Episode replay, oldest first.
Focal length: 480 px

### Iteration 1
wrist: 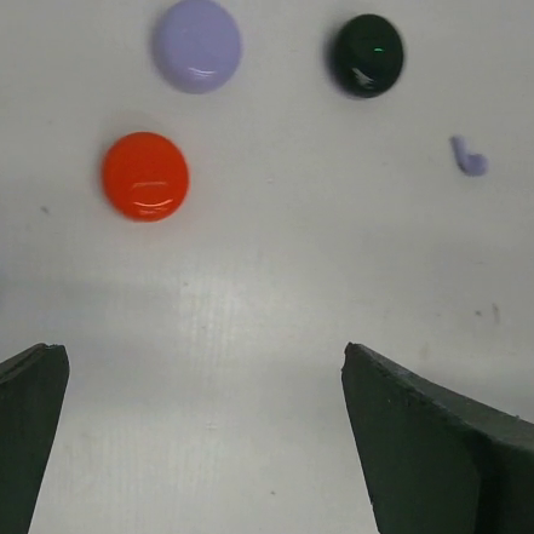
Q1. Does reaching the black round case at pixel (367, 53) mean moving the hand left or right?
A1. Right.

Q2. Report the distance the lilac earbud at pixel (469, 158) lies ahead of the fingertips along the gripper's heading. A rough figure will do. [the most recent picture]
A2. Approximately 20 cm.

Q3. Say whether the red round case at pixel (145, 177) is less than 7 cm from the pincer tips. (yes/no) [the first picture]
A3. No.


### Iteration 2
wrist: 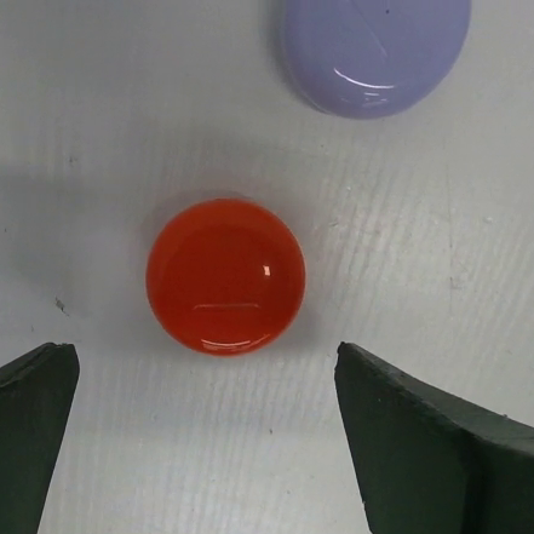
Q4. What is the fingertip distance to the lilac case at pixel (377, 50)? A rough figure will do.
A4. Approximately 10 cm.

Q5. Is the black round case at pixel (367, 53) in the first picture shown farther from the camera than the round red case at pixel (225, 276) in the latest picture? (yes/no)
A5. Yes.

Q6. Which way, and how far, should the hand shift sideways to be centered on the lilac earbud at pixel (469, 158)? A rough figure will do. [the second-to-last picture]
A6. 18 cm to the right.

